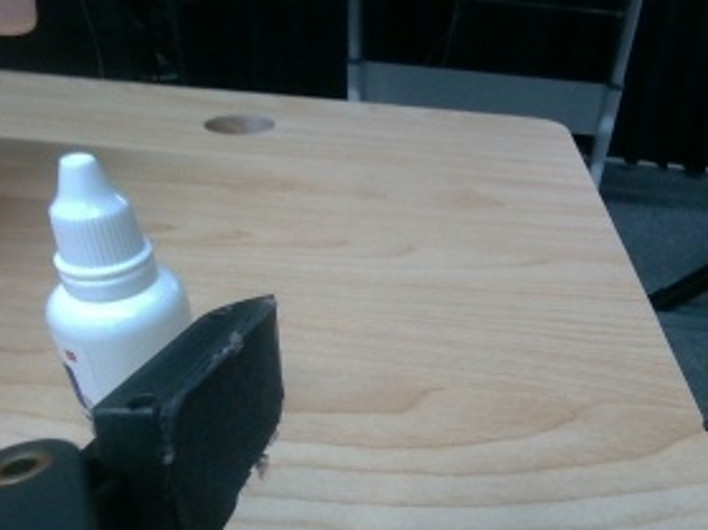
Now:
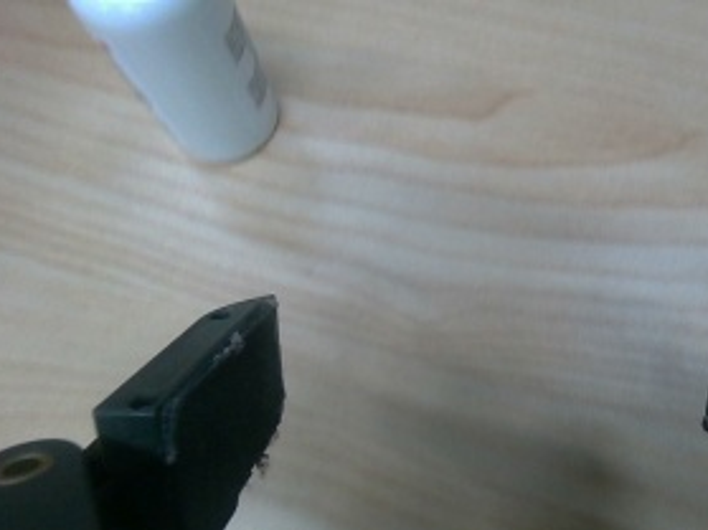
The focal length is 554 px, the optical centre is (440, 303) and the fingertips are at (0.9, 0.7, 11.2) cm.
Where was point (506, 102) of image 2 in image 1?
[422, 398]
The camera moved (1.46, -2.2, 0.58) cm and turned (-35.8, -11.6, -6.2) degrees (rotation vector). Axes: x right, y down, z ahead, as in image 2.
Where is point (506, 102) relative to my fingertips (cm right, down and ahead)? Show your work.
In image 1: (422, 398)
Lens distortion: small
Corrected for the turn = (422, 398) rotated by (35.8, 11.6, 6.2) degrees = (552, 34)
Disparity in y = 34 − 102 = -68 px
Pixels from centre = 34 − 303 = -269 px
Depth = (focal length × move down − pixels from centre × move ahead) ÷ disparity = (554 × (-2.2) − (-269) × 0.58) ÷ (-68) = (-1218.8 − (-156.02)) ÷ (-68) = -1062.78 ÷ (-68) = 15.6 cm
Right of the camera = (x − centre x) × depth ÷ focal length = (506 − 440) × 15.6 ÷ 554 = 1.9 cm
Down from the camera = (y − centre y) × depth ÷ focal length = (102 − 303) × 15.6 ÷ 554 = -5.7 cm
Offset = (right, down, depth) − fingertips = (1.9, -5.7, 15.6) − (0.9, 0.7, 11.2) = (1.0, -6.4, 4.4) cm
Would closing now pinch that exact spot? no
